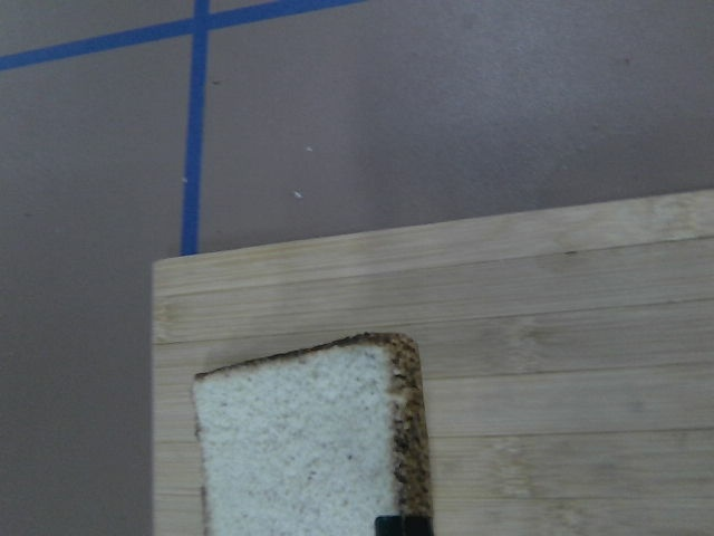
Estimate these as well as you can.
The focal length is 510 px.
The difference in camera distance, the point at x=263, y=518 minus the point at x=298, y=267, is -63 mm.
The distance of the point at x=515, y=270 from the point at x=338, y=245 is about 78 mm.
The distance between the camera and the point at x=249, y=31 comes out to 292 mm.
